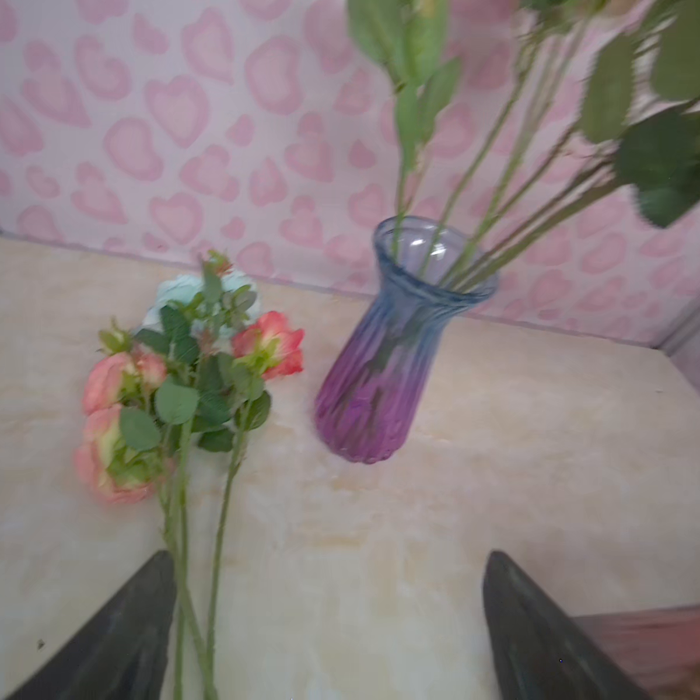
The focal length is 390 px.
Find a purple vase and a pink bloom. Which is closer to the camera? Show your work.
Purple vase: pixel (369, 395), depth ~ 35.9 cm
Pink bloom: pixel (268, 343), depth ~ 45.1 cm
Depths: 35.9 < 45.1
Closer: purple vase
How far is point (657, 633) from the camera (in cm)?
22.0
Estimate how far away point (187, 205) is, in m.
0.543
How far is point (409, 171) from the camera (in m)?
0.294
